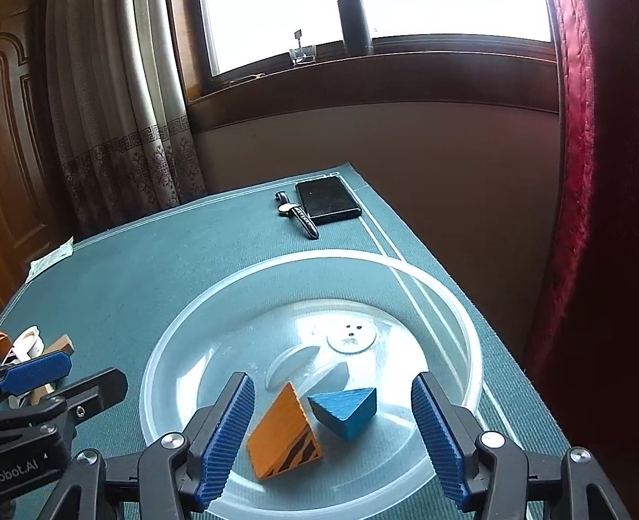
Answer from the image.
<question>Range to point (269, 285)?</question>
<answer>Maybe 282 mm.</answer>
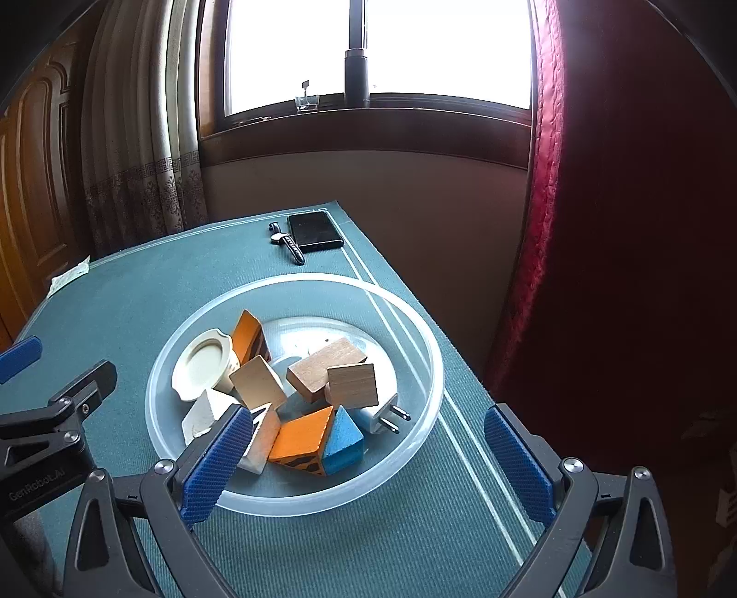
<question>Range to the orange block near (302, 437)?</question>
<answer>Maybe 150 mm.</answer>
